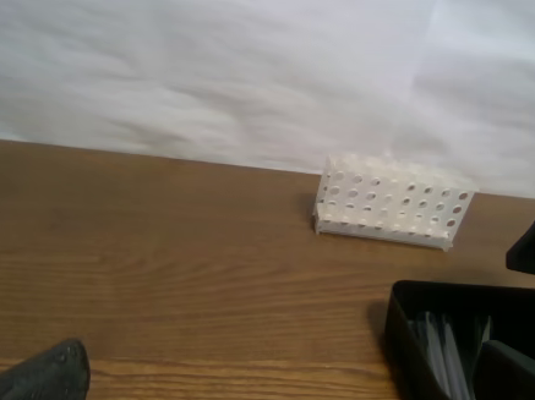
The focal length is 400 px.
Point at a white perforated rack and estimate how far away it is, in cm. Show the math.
Position in the image: (386, 200)
Opposite edges: (390, 240), (400, 162)
Span in the image = √((400 - 390)² + (240 - 162)²) = 79 px
True span ≈ 9.9 cm
Distance = focal length × true span / span in the image = 400 × 9.9 / 79 = 50.1 cm
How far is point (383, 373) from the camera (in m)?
0.326
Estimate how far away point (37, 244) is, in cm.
39.5
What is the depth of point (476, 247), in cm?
53.9
